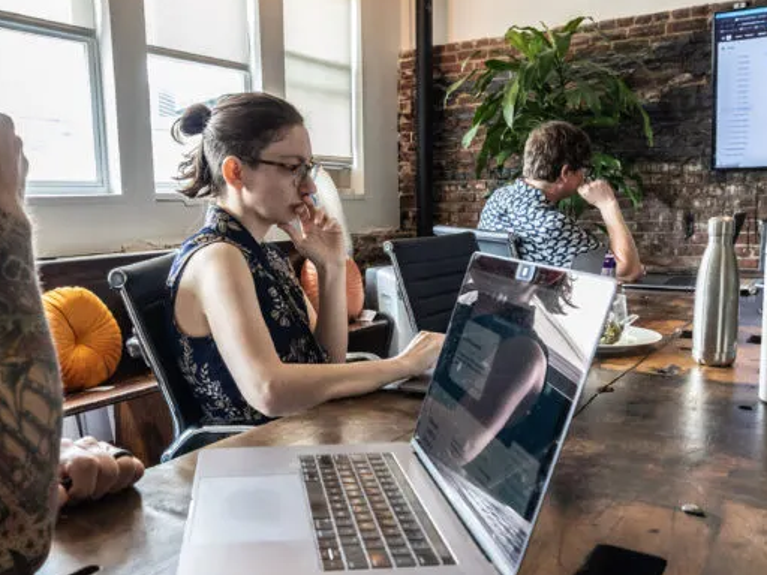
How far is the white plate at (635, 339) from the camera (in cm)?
158.6
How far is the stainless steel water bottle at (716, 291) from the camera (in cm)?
140.8
